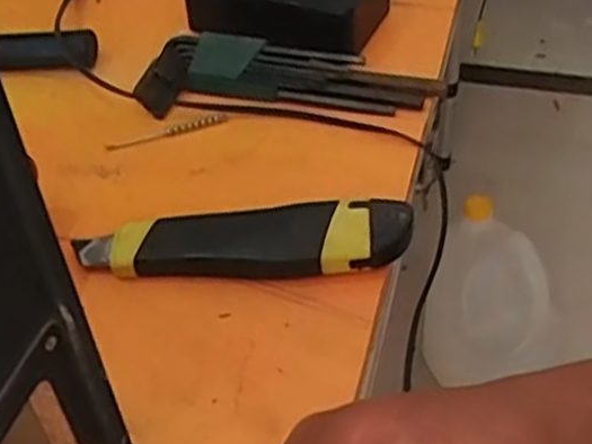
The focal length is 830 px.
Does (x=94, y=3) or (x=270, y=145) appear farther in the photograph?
(x=94, y=3)

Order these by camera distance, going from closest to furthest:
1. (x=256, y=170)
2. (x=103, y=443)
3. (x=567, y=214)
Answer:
(x=103, y=443) → (x=256, y=170) → (x=567, y=214)

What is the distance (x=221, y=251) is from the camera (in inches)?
15.47

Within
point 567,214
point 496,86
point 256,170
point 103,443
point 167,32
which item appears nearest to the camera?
point 103,443

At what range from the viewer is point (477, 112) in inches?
47.32

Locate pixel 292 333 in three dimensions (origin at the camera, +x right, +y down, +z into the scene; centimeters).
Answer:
(-0.1, 5.0, 37.1)

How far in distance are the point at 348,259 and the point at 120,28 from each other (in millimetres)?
272

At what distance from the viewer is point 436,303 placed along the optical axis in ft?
2.758

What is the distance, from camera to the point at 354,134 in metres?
0.464

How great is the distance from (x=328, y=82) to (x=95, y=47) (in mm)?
157

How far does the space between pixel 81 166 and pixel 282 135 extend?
113 mm

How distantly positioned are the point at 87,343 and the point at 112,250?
18.1cm

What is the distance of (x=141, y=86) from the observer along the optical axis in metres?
0.496

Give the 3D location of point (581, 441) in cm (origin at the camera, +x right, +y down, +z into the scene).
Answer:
(7.7, 5.9, 22.2)

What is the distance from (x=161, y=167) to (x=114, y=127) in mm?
44

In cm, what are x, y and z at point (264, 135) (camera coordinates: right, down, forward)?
(-1.8, -4.9, 46.9)

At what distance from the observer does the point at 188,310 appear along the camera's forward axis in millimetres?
383

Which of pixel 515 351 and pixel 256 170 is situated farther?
pixel 515 351

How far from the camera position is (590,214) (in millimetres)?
1090

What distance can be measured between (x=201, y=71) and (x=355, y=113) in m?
0.097

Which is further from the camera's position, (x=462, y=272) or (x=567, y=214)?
(x=567, y=214)

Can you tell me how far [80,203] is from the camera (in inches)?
17.37

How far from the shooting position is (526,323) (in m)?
0.838
